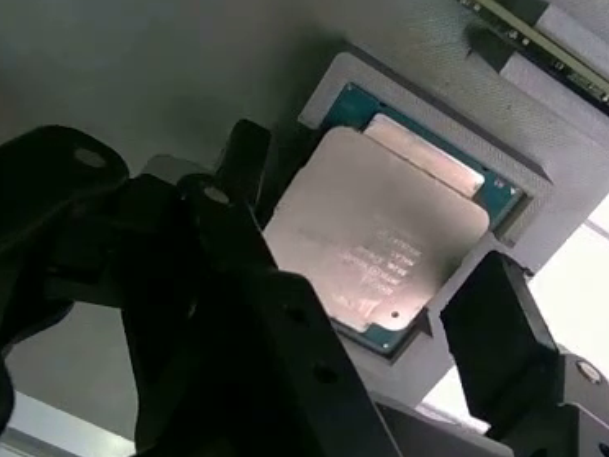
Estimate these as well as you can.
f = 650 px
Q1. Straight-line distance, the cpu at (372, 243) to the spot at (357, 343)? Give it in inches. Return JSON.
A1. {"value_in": 1.2}

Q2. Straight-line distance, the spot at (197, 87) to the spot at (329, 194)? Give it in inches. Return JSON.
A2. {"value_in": 1.5}

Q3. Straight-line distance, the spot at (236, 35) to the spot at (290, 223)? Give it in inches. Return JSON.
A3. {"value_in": 1.7}

